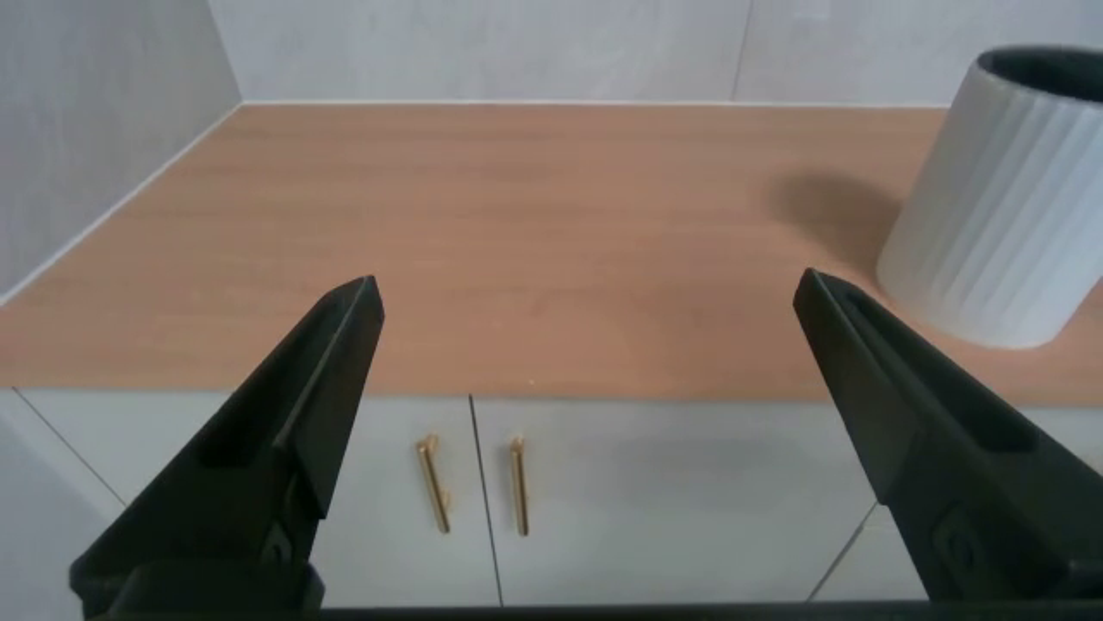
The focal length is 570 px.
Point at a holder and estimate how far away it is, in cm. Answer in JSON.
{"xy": [1010, 190], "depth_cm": 39.7}
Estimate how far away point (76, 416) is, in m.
0.505
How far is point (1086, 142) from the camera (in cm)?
35.9
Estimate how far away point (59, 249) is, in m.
0.575
